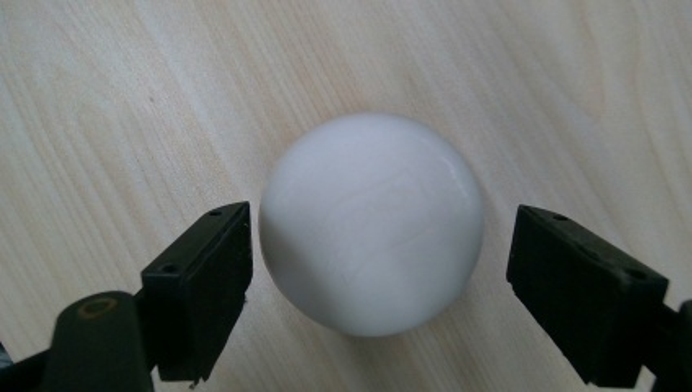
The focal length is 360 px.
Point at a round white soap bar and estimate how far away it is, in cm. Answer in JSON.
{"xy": [371, 208], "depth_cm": 9.7}
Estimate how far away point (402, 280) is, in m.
0.10
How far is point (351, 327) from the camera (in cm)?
10.0
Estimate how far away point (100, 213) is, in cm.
13.1
